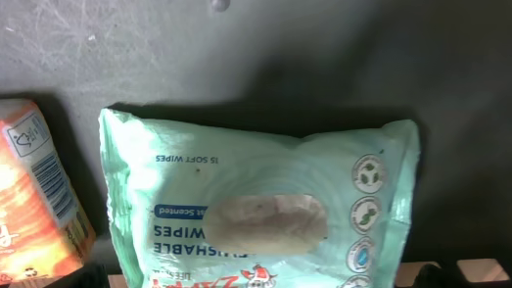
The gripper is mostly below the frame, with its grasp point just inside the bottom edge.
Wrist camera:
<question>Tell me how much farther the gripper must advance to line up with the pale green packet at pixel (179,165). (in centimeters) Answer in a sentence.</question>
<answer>The approach-axis offset between the TCP and the pale green packet at pixel (179,165) is 2.9 centimeters.</answer>
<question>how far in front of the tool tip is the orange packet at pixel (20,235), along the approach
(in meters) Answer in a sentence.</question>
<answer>The along-axis distance from the fingertips to the orange packet at pixel (20,235) works out to 0.026 meters.</answer>
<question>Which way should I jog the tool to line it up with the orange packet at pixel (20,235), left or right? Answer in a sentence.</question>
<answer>To bring the tool in line with the orange packet at pixel (20,235), nudge it left.</answer>
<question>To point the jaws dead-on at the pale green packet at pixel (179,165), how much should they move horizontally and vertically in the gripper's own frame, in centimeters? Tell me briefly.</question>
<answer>You'd move 2.7 centimeters left and 2.5 centimeters up.</answer>
